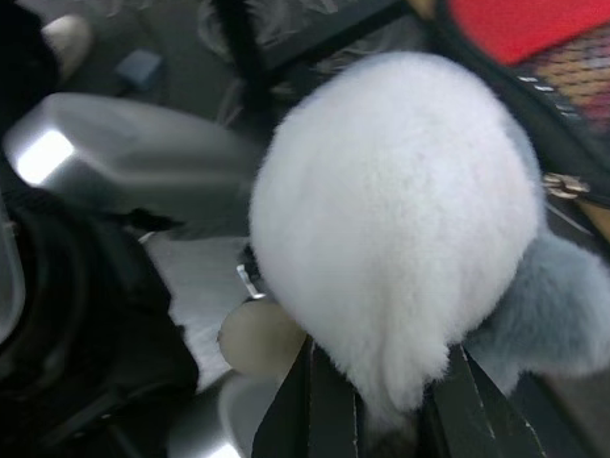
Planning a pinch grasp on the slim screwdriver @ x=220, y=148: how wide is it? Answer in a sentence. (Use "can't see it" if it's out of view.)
can't see it

Does this frame include the fluffy grey-white ball? Yes or no?
Yes.

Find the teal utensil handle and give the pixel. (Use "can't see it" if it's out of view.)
can't see it

